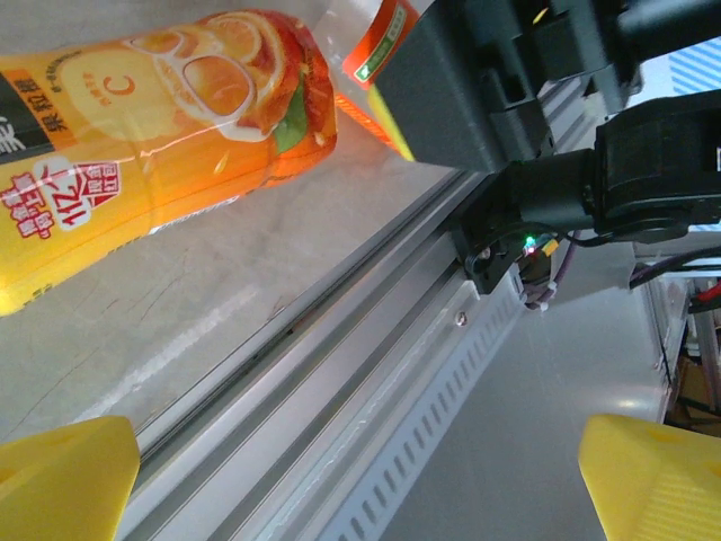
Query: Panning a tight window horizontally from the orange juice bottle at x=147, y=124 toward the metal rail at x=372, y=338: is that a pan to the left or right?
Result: right
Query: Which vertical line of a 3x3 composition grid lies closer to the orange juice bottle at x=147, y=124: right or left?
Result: left
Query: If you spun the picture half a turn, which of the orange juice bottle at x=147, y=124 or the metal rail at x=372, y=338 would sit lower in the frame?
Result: the orange juice bottle
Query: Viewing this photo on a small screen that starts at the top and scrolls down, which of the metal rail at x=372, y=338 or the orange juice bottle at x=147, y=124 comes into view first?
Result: the orange juice bottle
